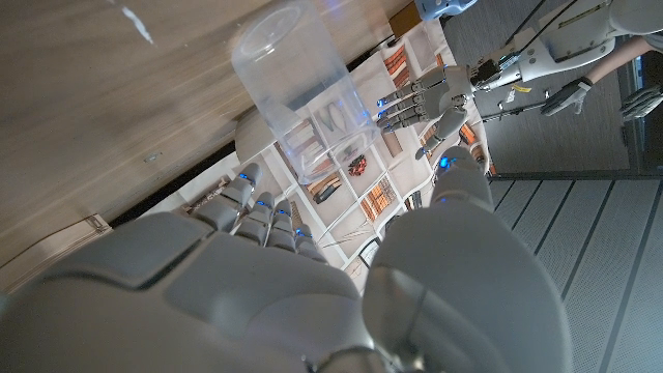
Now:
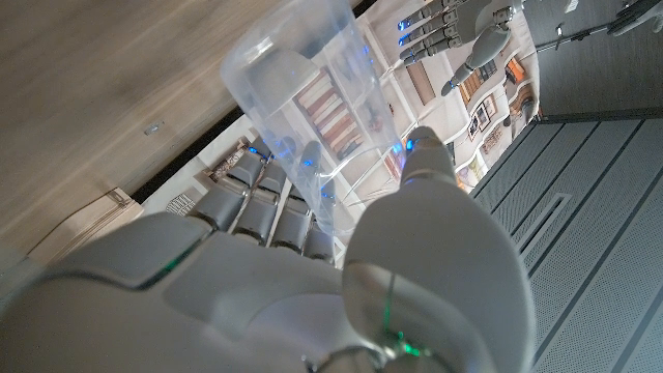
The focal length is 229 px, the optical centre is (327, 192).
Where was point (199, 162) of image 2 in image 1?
[179, 197]
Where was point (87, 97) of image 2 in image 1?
[124, 125]
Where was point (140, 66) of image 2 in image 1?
[166, 106]
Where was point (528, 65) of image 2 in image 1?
[477, 131]
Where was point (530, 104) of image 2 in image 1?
[482, 161]
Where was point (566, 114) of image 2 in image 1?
[514, 173]
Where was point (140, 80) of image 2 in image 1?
[162, 116]
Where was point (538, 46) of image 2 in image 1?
[484, 116]
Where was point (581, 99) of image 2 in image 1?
[525, 161]
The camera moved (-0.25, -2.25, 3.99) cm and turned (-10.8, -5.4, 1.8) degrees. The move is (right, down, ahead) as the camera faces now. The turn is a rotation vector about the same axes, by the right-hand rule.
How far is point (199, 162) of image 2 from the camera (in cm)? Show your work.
In image 1: (179, 197)
Lens distortion: small
With the camera's turn undone = (179, 197) rotated by (10.8, 5.4, -1.8) degrees = (206, 159)
Disparity in x = 206 − 199 = 7 px, too small to triangulate
Depth ≈ 62.2 cm
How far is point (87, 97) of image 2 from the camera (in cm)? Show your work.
In image 1: (124, 125)
Lens distortion: small, but non-square pixels can throw off triangulation
Depth ≈ 11.3 cm
